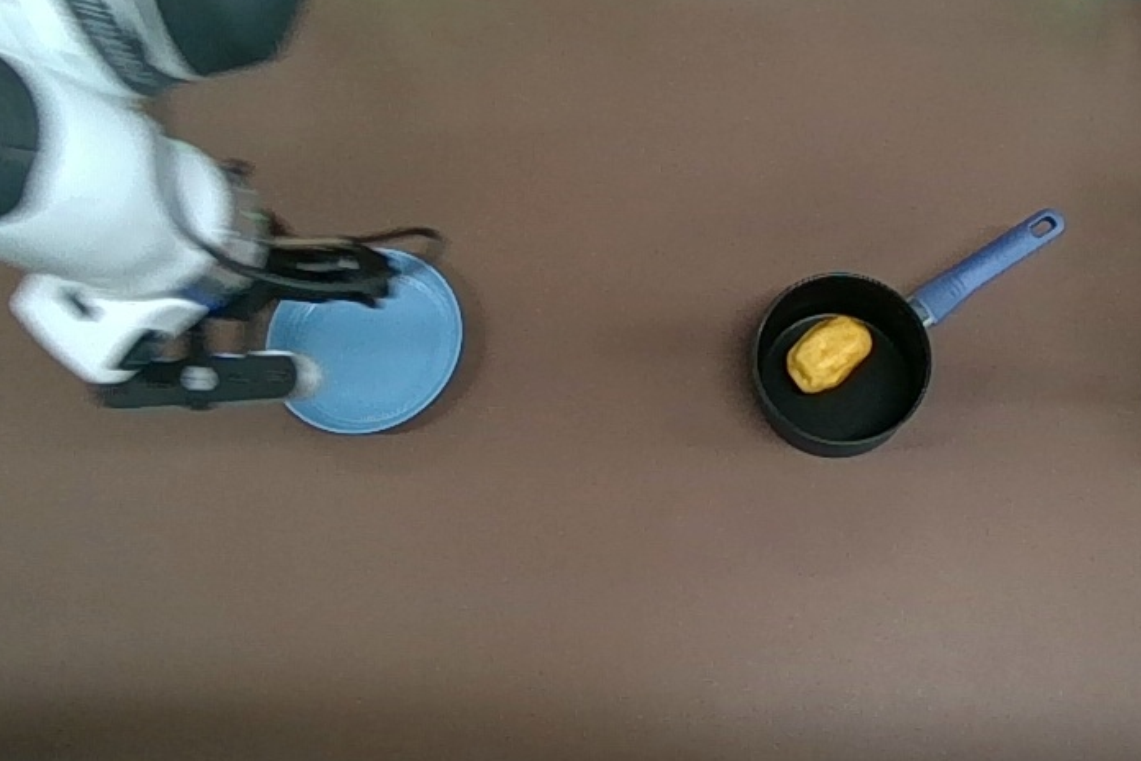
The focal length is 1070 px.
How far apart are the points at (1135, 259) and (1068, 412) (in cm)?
19.2
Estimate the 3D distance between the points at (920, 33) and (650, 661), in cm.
75.4
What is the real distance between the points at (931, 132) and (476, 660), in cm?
73.0
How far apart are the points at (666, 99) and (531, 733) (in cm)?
67.8
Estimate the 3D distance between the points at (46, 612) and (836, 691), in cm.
75.5
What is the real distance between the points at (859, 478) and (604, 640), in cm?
29.4
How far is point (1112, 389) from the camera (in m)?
1.09
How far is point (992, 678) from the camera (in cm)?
100.2
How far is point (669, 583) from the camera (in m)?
1.03
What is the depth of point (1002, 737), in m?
0.99
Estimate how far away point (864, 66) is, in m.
1.21
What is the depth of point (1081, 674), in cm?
100.3
